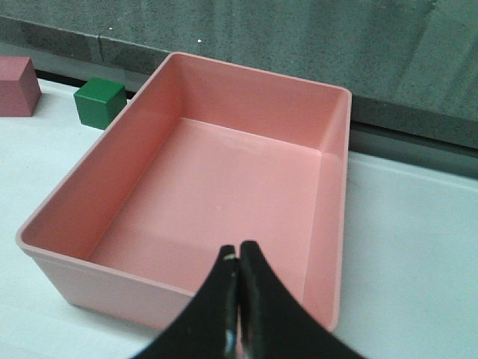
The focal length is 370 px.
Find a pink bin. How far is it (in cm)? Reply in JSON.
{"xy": [225, 153], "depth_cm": 50.8}
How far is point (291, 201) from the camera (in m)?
0.459
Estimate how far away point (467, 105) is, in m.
0.491
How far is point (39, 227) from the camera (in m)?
0.294
